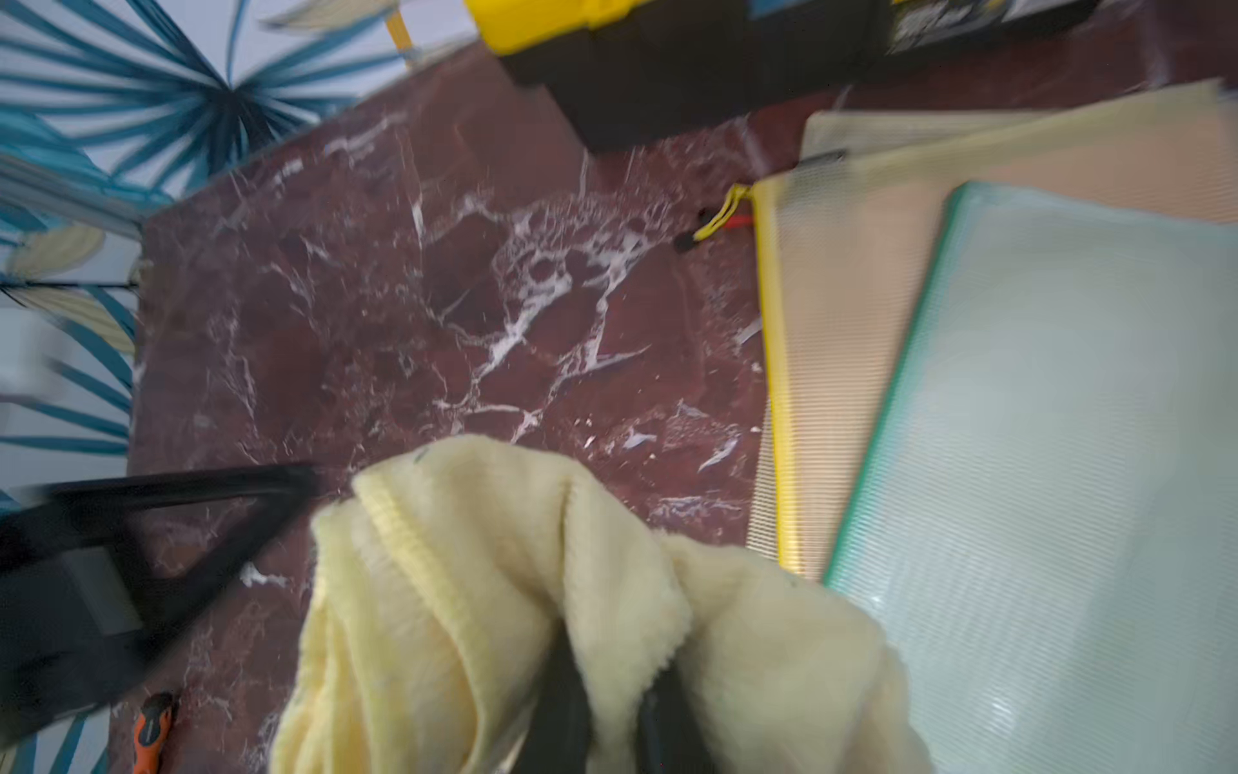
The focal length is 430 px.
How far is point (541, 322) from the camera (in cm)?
37.6
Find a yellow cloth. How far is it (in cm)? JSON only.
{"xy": [479, 541], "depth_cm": 7.9}
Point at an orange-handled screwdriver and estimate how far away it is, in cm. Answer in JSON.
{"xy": [152, 727], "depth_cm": 43.7}
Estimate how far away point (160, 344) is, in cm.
56.6
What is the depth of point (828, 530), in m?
0.279
